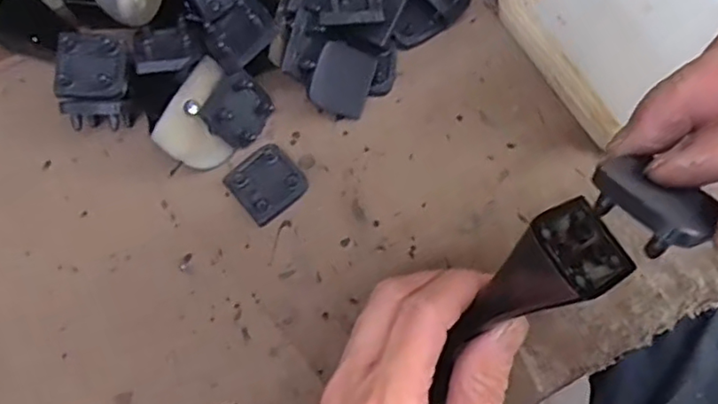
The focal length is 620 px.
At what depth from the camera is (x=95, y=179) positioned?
31.0 centimetres

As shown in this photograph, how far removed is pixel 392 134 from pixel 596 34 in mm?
108

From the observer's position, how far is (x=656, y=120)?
0.173 meters

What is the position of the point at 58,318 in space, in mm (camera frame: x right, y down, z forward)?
(-143, 55, 292)

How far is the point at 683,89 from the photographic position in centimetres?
16.9

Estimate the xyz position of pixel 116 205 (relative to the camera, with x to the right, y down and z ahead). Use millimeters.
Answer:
(-121, 2, 308)

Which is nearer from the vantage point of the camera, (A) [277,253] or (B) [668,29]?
(B) [668,29]

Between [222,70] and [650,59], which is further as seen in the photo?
[222,70]

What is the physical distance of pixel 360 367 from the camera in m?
0.230

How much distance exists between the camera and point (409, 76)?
32.7 cm

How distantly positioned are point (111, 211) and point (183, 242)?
4.0 cm

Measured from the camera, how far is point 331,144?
0.318m

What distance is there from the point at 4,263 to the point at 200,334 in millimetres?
101

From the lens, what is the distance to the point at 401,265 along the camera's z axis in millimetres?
302

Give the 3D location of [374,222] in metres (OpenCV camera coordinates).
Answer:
(0.008, 0.010, 0.307)

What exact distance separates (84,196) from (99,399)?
0.323ft

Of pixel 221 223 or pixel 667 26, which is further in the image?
pixel 221 223

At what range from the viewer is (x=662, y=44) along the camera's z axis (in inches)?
9.91

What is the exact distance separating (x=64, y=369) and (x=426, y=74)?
0.230 metres

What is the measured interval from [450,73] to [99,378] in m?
0.231

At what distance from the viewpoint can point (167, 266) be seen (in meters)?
0.301
